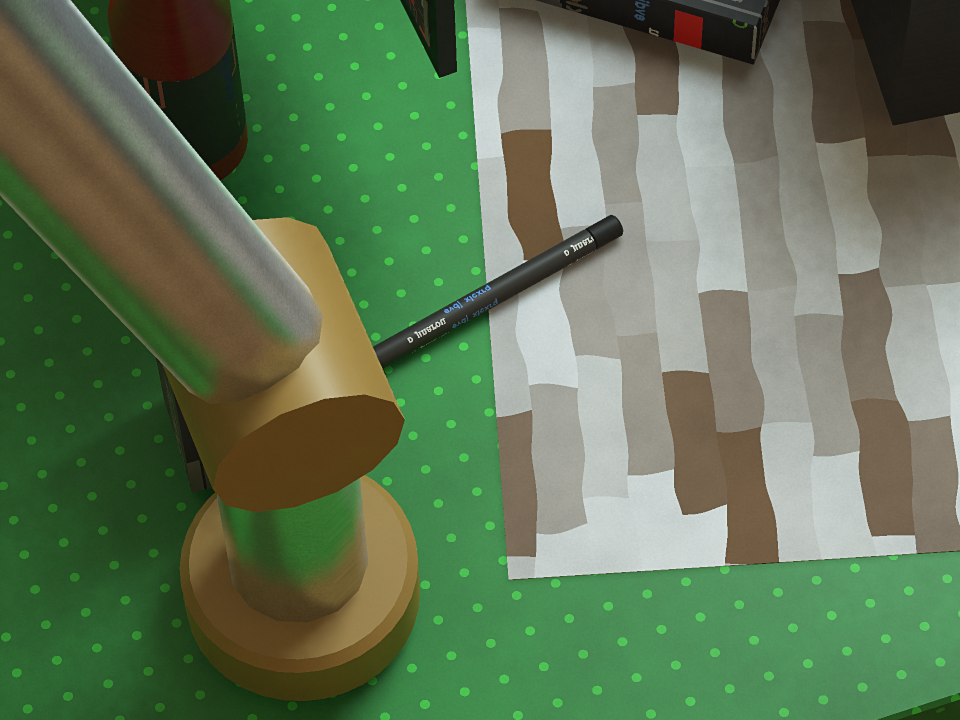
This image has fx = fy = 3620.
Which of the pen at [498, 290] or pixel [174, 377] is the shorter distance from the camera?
pixel [174, 377]
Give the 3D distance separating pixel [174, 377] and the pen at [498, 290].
roughly 0.26 m
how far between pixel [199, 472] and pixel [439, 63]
roughly 0.19 m
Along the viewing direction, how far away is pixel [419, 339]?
roughly 1.52 m
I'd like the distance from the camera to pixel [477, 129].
roughly 1.58 m
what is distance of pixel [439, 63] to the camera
roughly 1.47 m
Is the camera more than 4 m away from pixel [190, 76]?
no
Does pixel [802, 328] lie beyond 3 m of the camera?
no
